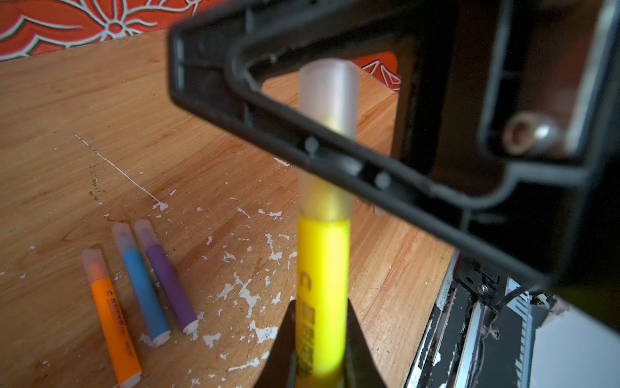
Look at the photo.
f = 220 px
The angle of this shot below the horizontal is 56 degrees.
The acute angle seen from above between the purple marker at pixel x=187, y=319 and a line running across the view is 50 degrees.
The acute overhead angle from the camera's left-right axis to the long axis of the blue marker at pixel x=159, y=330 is 52 degrees.
